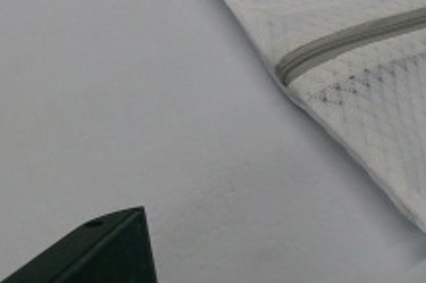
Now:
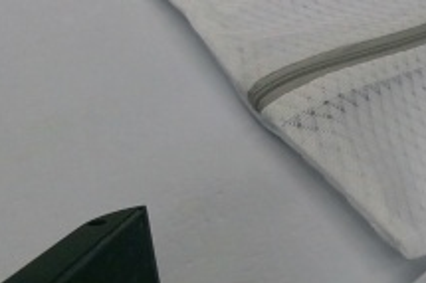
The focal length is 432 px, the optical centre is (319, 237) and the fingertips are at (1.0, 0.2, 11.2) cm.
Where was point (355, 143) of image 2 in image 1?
[379, 118]
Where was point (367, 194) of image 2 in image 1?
[388, 169]
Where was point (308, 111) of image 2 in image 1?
[334, 86]
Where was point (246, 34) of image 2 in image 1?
[276, 8]
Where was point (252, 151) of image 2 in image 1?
[278, 123]
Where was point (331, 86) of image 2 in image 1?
[358, 60]
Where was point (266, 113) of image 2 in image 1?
[292, 87]
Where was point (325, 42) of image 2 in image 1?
[355, 16]
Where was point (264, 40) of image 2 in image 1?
[294, 14]
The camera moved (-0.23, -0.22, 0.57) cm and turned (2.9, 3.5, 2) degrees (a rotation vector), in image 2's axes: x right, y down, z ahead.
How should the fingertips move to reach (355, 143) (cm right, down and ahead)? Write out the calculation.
Match in image 1: (379, 118)
Lens distortion: small
Without the rotation = (379, 118) rotated by (-2.9, -3.5, -2) degrees = (348, 140)
Disparity in x = 348 - 355 = -7 px, too small to triangulate
Depth by eye ≈ 16.1 cm
Right of the camera = (x - centre x) · depth / focal length = (355 - 319) · 16.1 / 432 = 1.3 cm
Down from the camera = (y - centre y) · depth / focal length = (143 - 237) · 16.1 / 432 = -3.5 cm
From the fingertips = (right, down, depth) - fingertips = (1.3, -3.5, 16.1) - (1.0, 0.2, 11.2) = (0.3, -3.7, 4.9) cm
Between the fingers? no
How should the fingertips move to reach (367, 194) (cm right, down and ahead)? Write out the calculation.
Match in image 1: (388, 169)
Lens distortion: small
Without the rotation = (388, 169) rotated by (-2.9, -3.5, -2) degrees = (359, 190)
Disparity in x = 359 - 367 = -8 px, too small to triangulate
Depth by eye ≈ 15.4 cm
Right of the camera = (x - centre x) · depth / focal length = (367 - 319) · 15.4 / 432 = 1.7 cm
Down from the camera = (y - centre y) · depth / focal length = (194 - 237) · 15.4 / 432 = -1.5 cm
From the fingertips = (right, down, depth) - fingertips = (1.7, -1.5, 15.4) - (1.0, 0.2, 11.2) = (0.7, -1.7, 4.2) cm
Between the fingers? no
